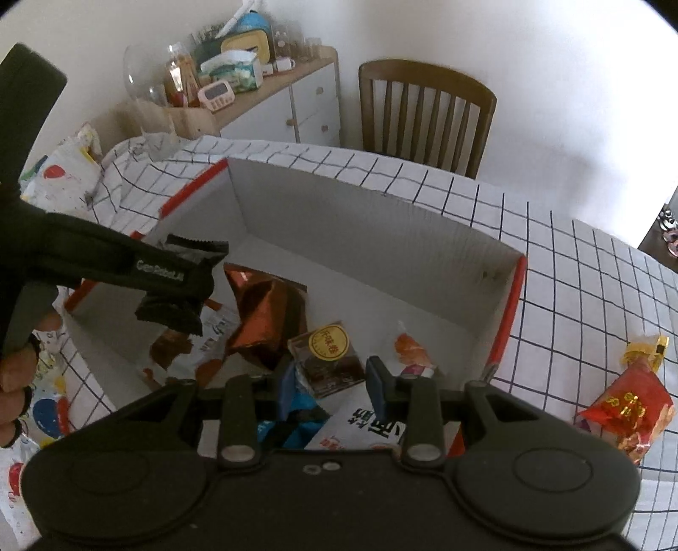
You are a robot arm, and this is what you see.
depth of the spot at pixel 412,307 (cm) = 27.6
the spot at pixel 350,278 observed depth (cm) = 30.0
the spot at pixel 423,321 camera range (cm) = 26.7
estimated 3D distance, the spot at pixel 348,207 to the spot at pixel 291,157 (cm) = 24.8
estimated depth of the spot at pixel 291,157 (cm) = 43.9
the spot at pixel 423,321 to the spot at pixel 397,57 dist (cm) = 89.4
